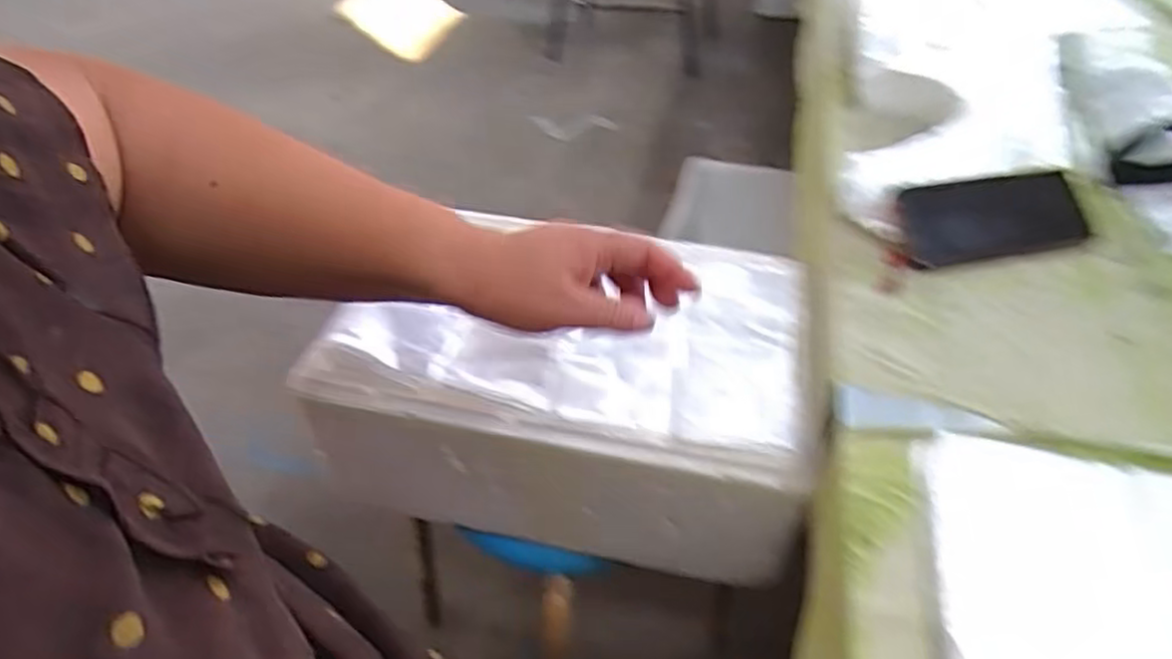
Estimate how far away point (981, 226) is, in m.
0.590
